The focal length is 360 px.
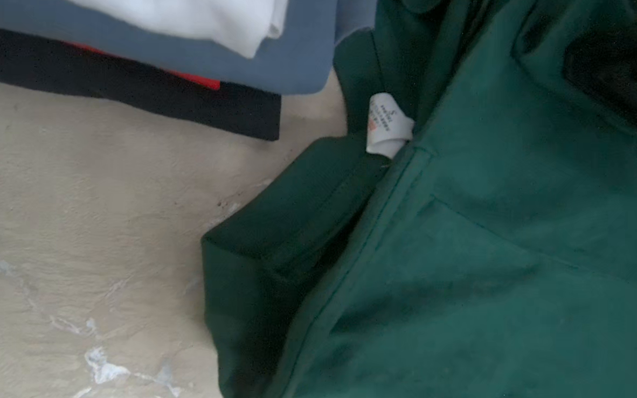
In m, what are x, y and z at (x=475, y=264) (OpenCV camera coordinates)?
(0.067, 0.028, 0.169)

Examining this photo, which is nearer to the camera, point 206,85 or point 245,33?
point 245,33

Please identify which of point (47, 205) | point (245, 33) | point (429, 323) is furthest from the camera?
point (429, 323)

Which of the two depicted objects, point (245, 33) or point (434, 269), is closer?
point (245, 33)

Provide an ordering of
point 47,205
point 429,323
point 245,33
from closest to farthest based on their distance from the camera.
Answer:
point 245,33 < point 47,205 < point 429,323

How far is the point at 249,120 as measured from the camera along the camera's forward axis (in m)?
0.15

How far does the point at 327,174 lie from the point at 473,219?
66 mm

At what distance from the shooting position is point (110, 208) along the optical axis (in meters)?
0.14

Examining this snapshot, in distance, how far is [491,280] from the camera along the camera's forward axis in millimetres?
171

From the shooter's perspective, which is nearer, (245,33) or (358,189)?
(245,33)

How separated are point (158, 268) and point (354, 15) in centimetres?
12.2

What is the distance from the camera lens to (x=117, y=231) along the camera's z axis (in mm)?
139

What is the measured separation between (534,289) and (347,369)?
3.67 inches

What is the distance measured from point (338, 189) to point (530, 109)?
9.4 centimetres

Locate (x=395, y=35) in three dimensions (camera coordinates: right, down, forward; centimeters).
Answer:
(3.3, -6.8, 17.8)

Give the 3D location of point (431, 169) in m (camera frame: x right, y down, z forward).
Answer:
(0.039, -0.009, 0.141)

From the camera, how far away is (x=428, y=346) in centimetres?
16.0

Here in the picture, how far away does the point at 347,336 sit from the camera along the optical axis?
0.491 feet

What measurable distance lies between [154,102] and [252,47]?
0.174 feet

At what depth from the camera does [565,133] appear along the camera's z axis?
0.18 meters

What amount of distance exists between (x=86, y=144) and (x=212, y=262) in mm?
69

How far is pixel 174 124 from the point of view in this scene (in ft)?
0.49

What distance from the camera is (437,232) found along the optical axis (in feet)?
0.53
